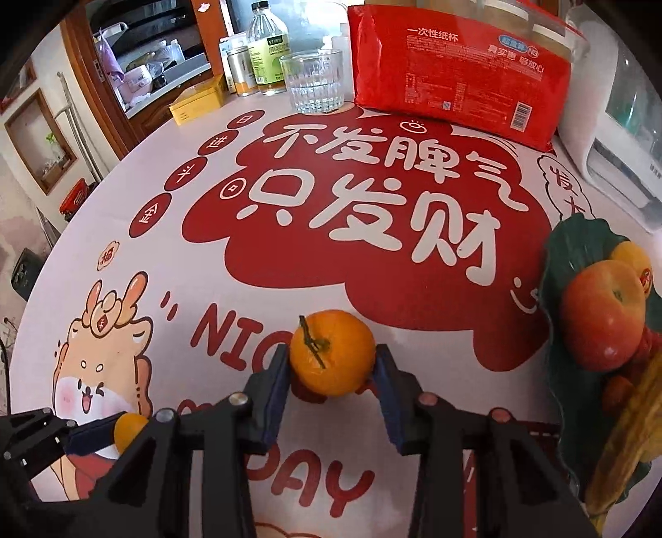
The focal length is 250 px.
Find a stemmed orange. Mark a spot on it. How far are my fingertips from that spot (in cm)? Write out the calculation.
Where the fingertips would meet: pixel (334, 354), depth: about 12.9 cm
Stemmed orange: pixel (331, 352), depth: about 9.8 cm
Forward = object depth - fingertip depth = 9.8 - 12.9 = -3.1 cm
Right of the fingertips: about -0.1 cm
Down from the fingertips: about -1.0 cm
Total distance = sqrt(forward^2 + right^2 + down^2) = sqrt((-3.1)^2 + (-0.1)^2 + (-1.0)^2) = 3.3 cm
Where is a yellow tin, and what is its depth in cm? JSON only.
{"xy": [199, 104], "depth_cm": 33.4}
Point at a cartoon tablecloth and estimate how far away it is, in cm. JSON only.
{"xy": [372, 207], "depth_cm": 18.0}
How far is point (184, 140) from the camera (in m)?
0.302
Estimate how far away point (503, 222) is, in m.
0.165
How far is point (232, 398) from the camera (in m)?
0.076
